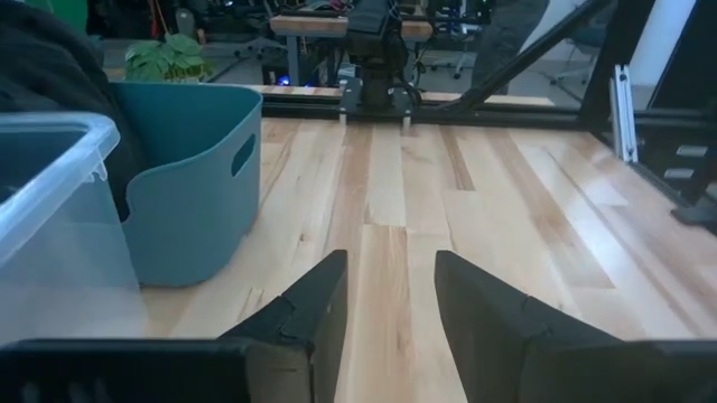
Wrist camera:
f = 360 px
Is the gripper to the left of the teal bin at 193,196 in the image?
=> No
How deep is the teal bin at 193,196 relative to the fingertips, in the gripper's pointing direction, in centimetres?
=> Roughly 14.1 centimetres ahead of the tips.
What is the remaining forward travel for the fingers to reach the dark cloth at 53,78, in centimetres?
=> 21.1 centimetres from the fingertips.
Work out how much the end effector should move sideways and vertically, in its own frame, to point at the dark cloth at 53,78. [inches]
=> Move 10.2 inches left and 2.1 inches up.
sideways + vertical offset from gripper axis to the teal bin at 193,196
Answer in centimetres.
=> Shift 12.7 centimetres left and 2.5 centimetres down.
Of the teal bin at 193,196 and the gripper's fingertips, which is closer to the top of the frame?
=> The teal bin at 193,196 is nearer the top of the frame than the gripper's fingertips.
